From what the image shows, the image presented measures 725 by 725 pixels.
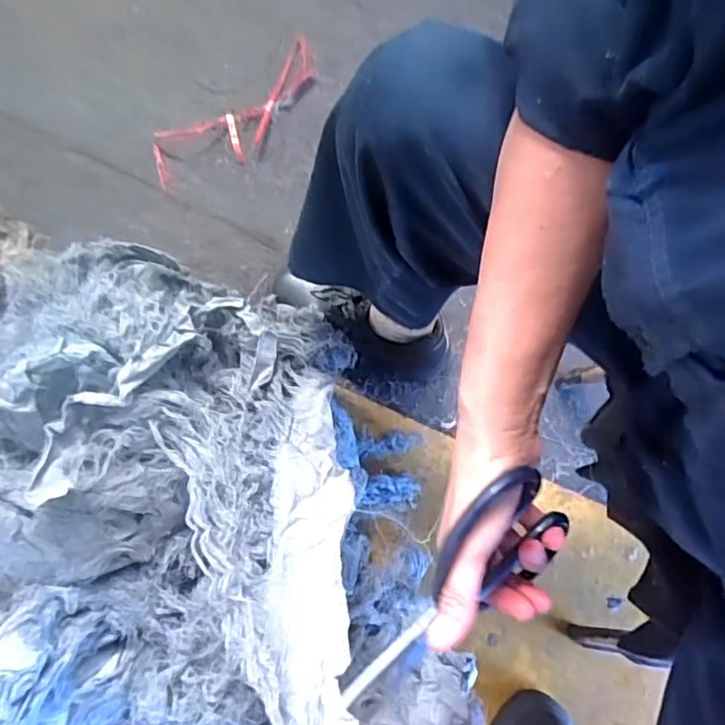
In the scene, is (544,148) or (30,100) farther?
(30,100)

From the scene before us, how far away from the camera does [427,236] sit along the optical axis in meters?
0.414

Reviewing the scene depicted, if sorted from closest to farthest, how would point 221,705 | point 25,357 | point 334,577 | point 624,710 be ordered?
1. point 334,577
2. point 221,705
3. point 25,357
4. point 624,710

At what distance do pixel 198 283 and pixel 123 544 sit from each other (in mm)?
332

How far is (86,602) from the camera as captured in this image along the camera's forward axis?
1.868ft

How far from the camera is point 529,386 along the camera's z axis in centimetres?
33.3

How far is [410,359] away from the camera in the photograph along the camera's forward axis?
0.748 m

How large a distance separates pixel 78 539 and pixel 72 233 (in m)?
0.512

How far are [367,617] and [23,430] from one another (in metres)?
0.454

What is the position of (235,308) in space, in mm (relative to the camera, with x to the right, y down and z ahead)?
(-144, -61, 647)

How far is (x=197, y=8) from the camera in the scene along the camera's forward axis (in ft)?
3.281

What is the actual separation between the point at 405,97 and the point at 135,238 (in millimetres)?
644

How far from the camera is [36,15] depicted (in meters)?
0.981

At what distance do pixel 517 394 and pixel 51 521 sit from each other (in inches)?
18.08

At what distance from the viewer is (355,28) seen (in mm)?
969

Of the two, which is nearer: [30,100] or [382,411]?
[382,411]

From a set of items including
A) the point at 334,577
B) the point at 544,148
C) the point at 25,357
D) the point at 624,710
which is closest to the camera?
the point at 544,148

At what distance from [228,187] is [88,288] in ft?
1.110

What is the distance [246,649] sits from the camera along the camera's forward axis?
1.307 ft

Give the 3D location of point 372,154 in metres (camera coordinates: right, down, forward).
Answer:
(0.006, -0.134, 0.369)

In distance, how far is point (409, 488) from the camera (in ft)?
2.467

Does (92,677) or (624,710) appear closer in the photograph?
(92,677)

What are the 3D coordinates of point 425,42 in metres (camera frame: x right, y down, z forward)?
(0.038, -0.196, 0.350)
